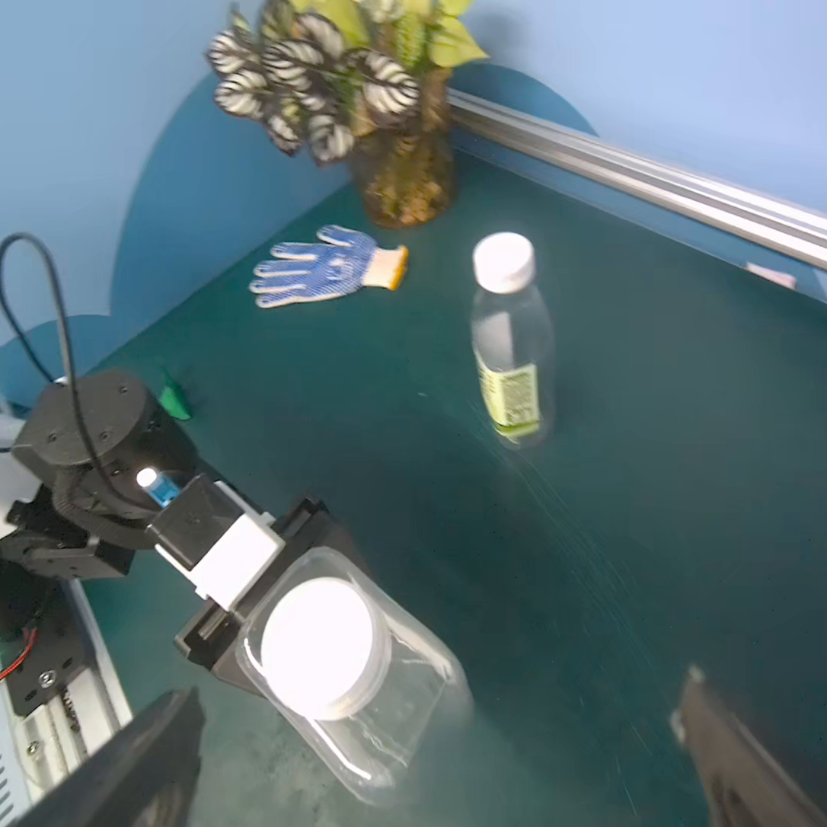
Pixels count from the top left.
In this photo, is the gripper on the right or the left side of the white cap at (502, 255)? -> Left
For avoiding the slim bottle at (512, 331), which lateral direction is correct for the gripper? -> Left
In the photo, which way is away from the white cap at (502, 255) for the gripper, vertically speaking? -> Down
